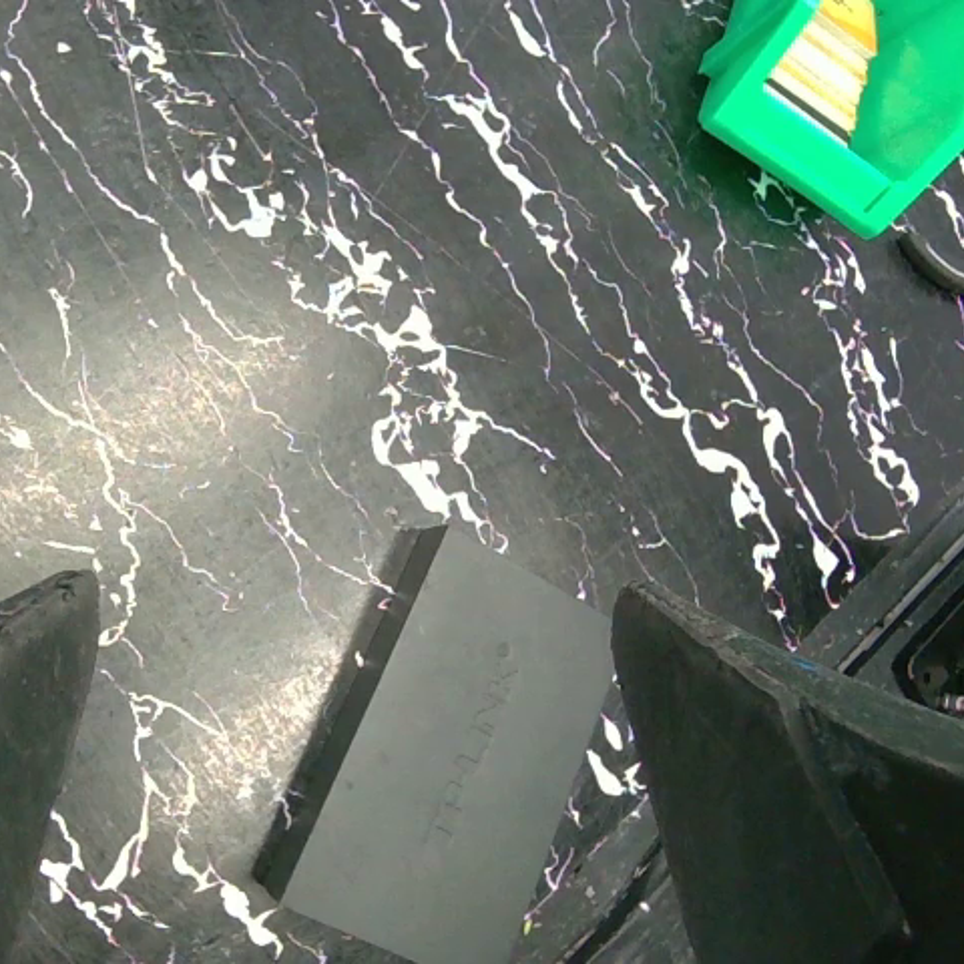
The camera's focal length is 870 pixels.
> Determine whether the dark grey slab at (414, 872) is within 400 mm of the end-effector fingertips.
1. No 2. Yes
2.
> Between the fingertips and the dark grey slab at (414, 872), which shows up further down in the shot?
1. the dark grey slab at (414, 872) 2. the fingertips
1.
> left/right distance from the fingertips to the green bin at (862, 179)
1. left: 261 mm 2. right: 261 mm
2.
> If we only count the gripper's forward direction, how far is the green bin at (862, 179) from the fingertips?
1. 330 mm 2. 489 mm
1.
